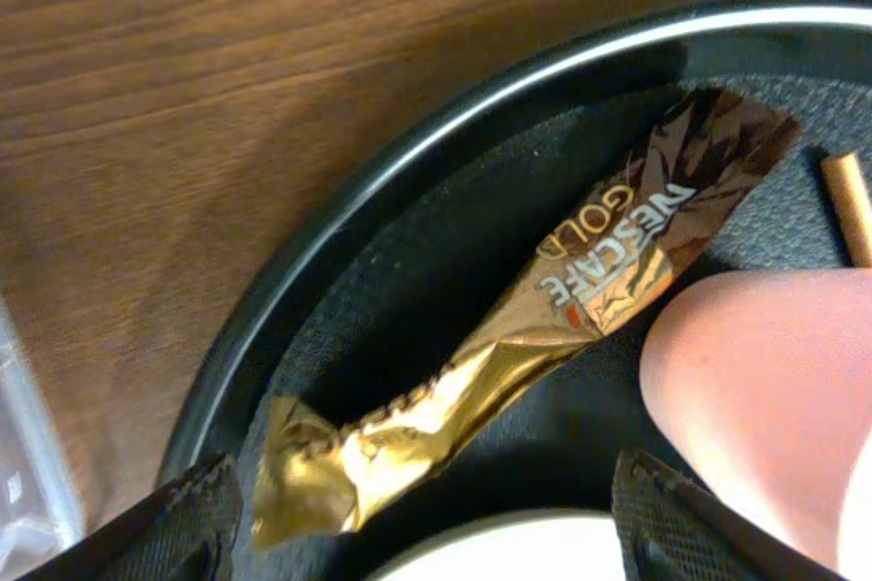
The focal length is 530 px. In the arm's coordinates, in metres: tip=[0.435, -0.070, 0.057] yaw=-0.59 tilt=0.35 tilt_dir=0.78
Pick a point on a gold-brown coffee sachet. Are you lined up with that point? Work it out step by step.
Gold-brown coffee sachet: at (559, 307)
Going straight down, the gripper lands at: (416, 400)
Gap right in the image ≈ 0.038 m
Gap up in the image ≈ 0.024 m
Image right, in the arm's axes = (cos(yaw), sin(yaw)) = (cos(-0.59), sin(-0.59)) = (0.831, -0.556)
Image up, in the arm's axes = (-sin(yaw), cos(yaw)) = (0.556, 0.831)
Move = gap right * image right + gap up * image up = 0.038 * (0.831, -0.556) + 0.024 * (0.556, 0.831) = (0.045, -0.001) m
Goal = tip + move = (0.435, -0.070) + (0.045, -0.001) = (0.480, -0.071) m
Distance to move = sqrt(0.045^2 + (-0.001)^2) = 0.045 m
Lined up (within 0.02 m)? 0.045 >= 0.02, so no
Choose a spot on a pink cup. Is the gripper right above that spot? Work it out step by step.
Pink cup: at (801, 388)
Going straight down, the gripper lands at: (416, 400)
Gap right in the image ≈ 0.070 m
Gap up in the image ≈ 0.016 m
Image right, in the arm's axes = (cos(yaw), sin(yaw)) = (cos(-0.59), sin(-0.59)) = (0.831, -0.556)
Image up, in the arm's axes = (-sin(yaw), cos(yaw)) = (0.556, 0.831)
Move = gap right * image right + gap up * image up = 0.070 * (0.831, -0.556) + 0.016 * (0.556, 0.831) = (0.067, -0.026) m
Goal = tip + move = (0.435, -0.070) + (0.067, -0.026) = (0.502, -0.096) m
Distance to move = sqrt(0.067^2 + (-0.026)^2) = 0.072 m
Lined up (within 0.02 m)? 0.072 >= 0.02, so no
